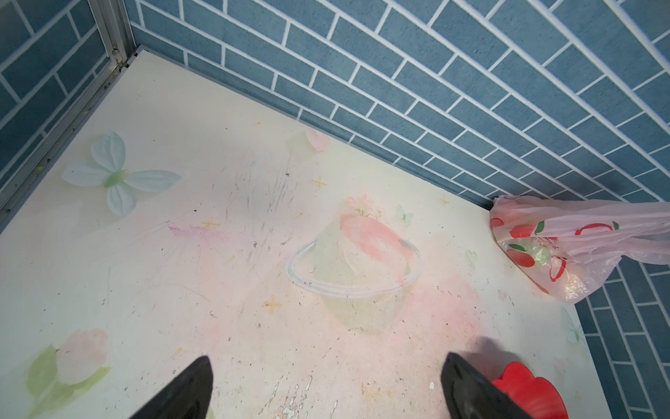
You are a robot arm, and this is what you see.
* **extra depth of the surface at (565, 361) over the surface at (100, 108) (inches):** 8.6
* **distance between the surface at (77, 49) and the surface at (431, 170) (inches):** 27.0
* **the surface at (329, 48)/the surface at (427, 271) farther from lens:** surface at (427, 271)
* **distance from the surface at (329, 48) to the surface at (184, 255) (inches):** 14.6
* **true distance the surface at (100, 108) to the surface at (427, 271) (inches):** 23.2
